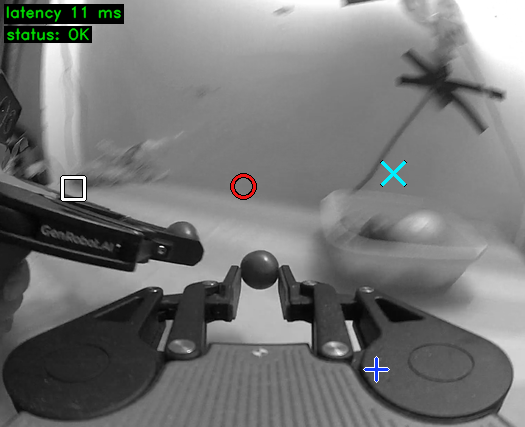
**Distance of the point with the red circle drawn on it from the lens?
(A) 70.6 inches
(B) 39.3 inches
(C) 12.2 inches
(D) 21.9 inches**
D

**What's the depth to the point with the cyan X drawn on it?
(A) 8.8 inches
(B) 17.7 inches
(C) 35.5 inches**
B

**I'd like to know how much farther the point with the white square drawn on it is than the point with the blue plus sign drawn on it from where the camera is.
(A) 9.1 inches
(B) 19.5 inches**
B

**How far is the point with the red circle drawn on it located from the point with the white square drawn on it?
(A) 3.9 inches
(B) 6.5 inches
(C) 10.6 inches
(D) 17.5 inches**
D

